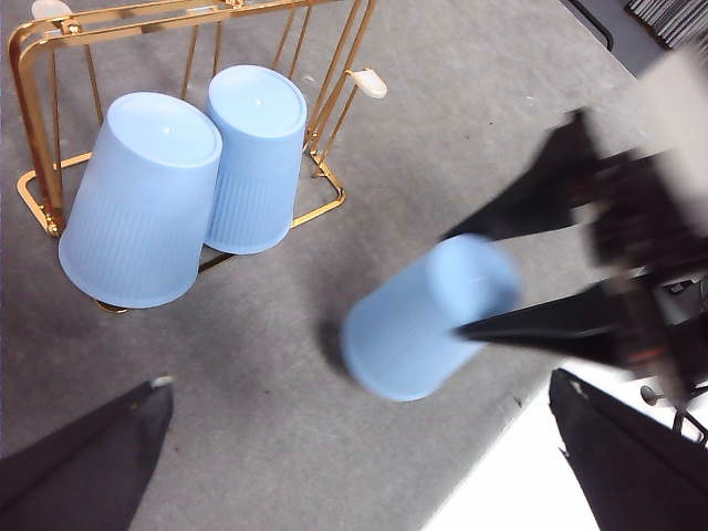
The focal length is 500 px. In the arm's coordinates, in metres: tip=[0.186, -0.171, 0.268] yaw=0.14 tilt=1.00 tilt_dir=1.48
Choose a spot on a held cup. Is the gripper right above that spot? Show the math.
Held cup: pixel (420, 322)
Going straight down, the gripper lands at: (236, 527)
Error right in the image: about 0.074 m
Error up in the image: about 0.090 m
Image right, in the arm's axes = (cos(yaw), sin(yaw)) = (cos(0.14), sin(0.14)) = (0.990, 0.140)
Image up, in the arm's axes = (-sin(yaw), cos(yaw)) = (-0.140, 0.990)
Move = error right * image right + error up * image up = 0.074 * (0.990, 0.140) + 0.090 * (-0.140, 0.990) = (0.061, 0.099) m
Goal = tip + move = (0.186, -0.171) + (0.061, 0.099) = (0.247, -0.072) m
Length of the move = sqrt(0.061^2 + 0.099^2) = 0.116 m
Lined up (within 0.02 m)? 0.116 >= 0.02, so no
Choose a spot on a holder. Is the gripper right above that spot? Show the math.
Holder: pixel (34, 45)
Going straight down, the gripper lands at: (236, 527)
Error right in the image: about -0.134 m
Error up in the image: about 0.161 m
Image right, in the arm's axes = (cos(yaw), sin(yaw)) = (cos(0.14), sin(0.14)) = (0.990, 0.140)
Image up, in the arm's axes = (-sin(yaw), cos(yaw)) = (-0.140, 0.990)
Move = error right * image right + error up * image up = -0.134 * (0.990, 0.140) + 0.161 * (-0.140, 0.990) = (-0.155, 0.141) m
Goal = tip + move = (0.186, -0.171) + (-0.155, 0.141) = (0.031, -0.030) m
Length of the move = sqrt((-0.155)^2 + 0.141^2) = 0.210 m
Lined up (within 0.02 m)? 0.210 >= 0.02, so no
